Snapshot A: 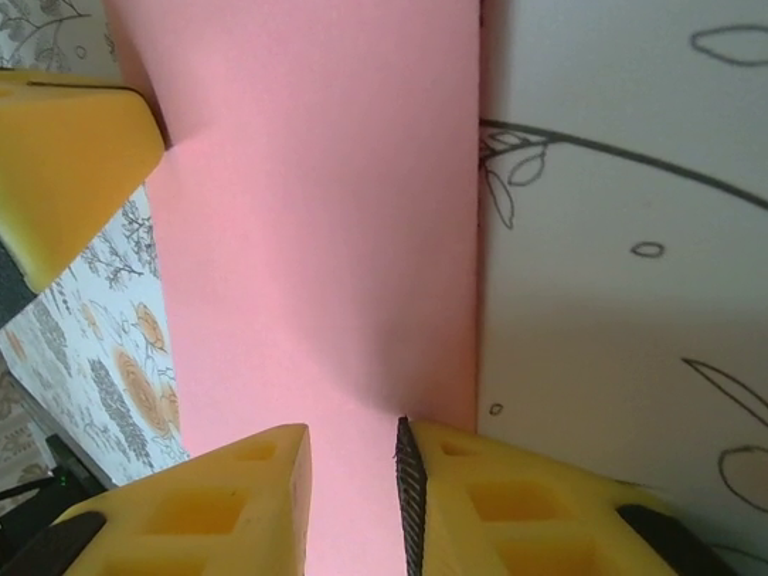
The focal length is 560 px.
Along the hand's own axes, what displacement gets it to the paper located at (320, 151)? Left by 0.6 cm, up by 4.9 cm and forward by 0.9 cm
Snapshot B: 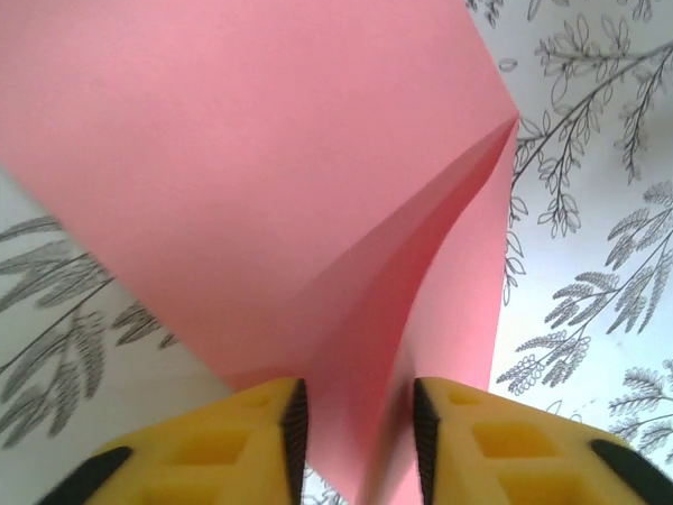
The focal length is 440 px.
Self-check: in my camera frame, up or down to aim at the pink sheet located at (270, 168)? Up
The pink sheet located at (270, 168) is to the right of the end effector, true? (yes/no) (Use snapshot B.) No
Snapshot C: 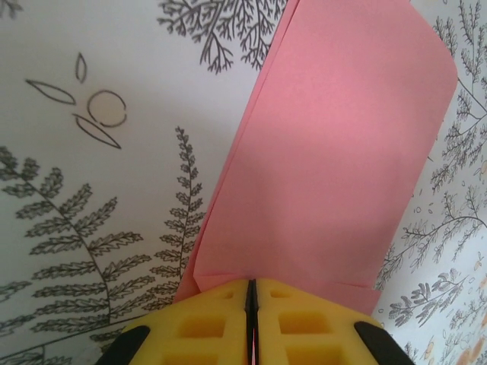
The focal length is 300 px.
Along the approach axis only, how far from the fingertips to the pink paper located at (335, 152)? 2.5 cm
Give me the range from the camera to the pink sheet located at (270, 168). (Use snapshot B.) 9.3 cm
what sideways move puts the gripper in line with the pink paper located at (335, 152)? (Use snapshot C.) Right by 2.8 cm
